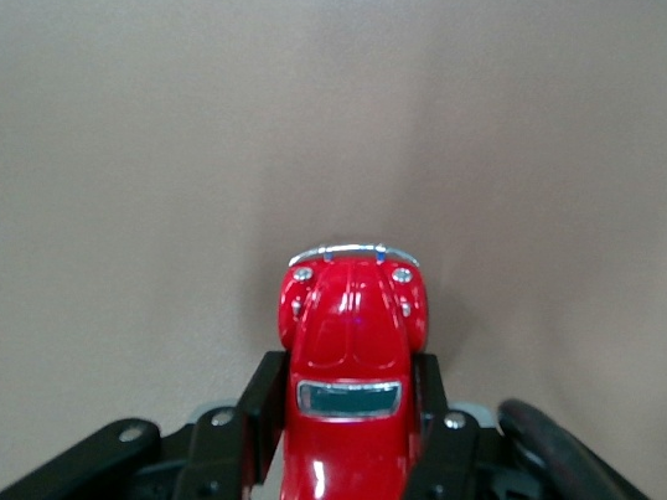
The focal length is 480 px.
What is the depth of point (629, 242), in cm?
16.7
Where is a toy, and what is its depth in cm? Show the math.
Pixel: (351, 366)
Opposite edges: (288, 372), (413, 372)
Size in pixels = 413 - 288 = 125 px
Physical size ≈ 3.5 cm
Depth = focal length · physical size / size in pixels = 480 · 3.5 / 125 = 13.4 cm
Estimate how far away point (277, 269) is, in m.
0.166
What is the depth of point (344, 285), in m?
0.137
